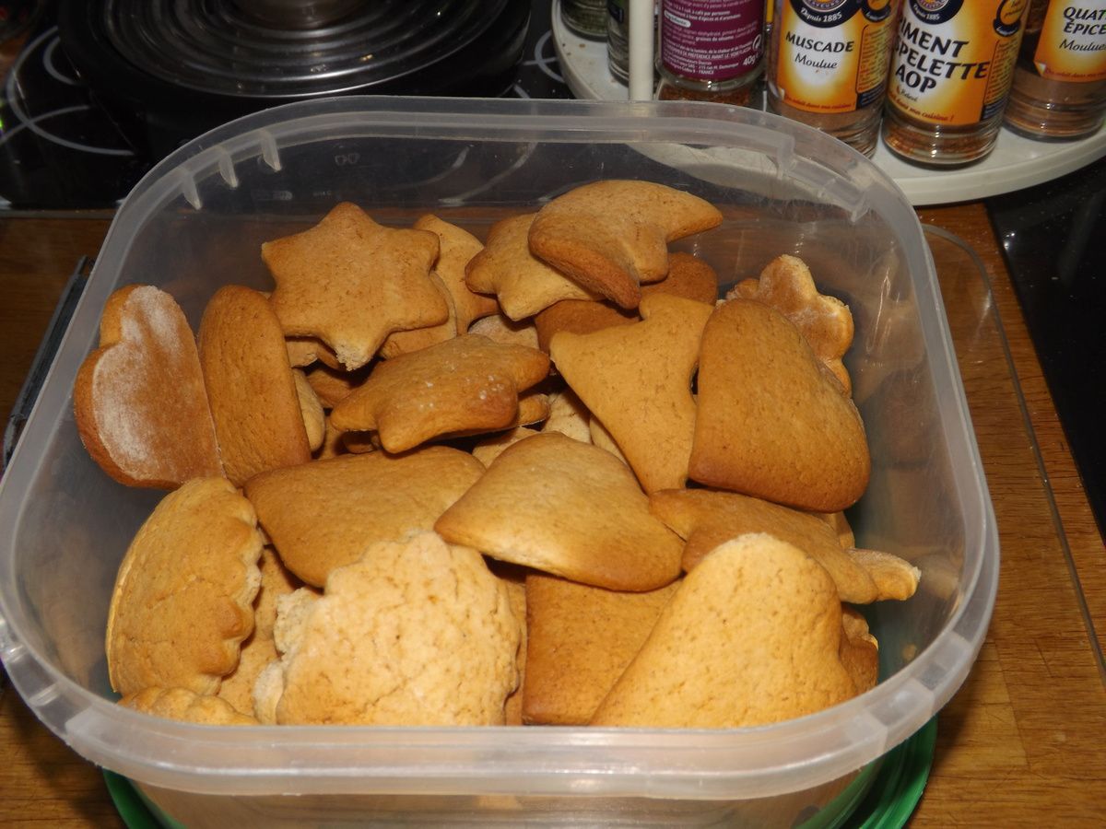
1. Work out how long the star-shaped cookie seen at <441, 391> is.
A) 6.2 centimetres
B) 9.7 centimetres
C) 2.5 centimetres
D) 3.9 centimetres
A
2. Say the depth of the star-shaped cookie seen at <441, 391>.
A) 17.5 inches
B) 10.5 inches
A
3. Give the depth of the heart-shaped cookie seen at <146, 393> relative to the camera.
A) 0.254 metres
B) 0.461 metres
B
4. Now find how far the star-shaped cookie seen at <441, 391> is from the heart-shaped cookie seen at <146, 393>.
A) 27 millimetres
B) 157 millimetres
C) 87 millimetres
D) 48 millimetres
C
